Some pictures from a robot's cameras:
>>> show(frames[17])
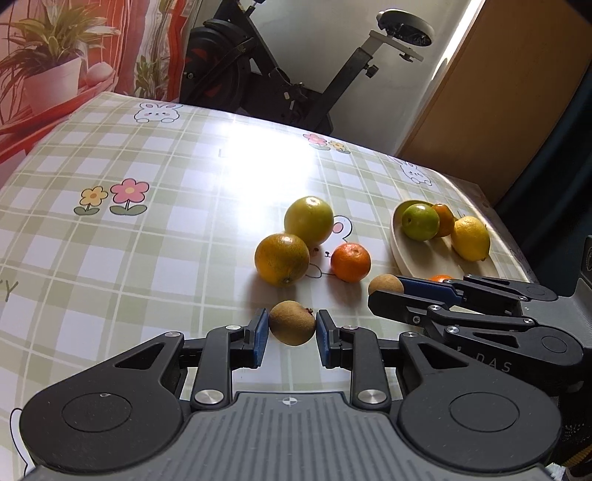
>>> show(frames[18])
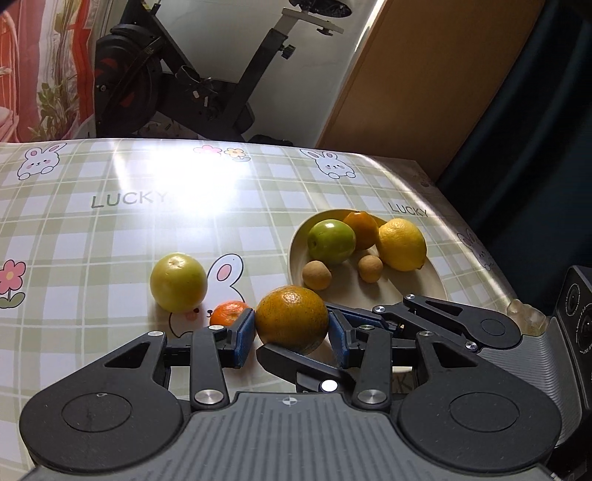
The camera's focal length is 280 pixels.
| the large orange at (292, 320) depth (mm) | 130 |
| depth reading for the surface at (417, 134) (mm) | 546 |
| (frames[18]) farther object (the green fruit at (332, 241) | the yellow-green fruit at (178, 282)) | green fruit |
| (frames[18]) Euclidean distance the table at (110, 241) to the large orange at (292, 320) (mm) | 198 |
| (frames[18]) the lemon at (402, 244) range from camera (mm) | 279 |
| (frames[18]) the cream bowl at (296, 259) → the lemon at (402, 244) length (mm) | 116 |
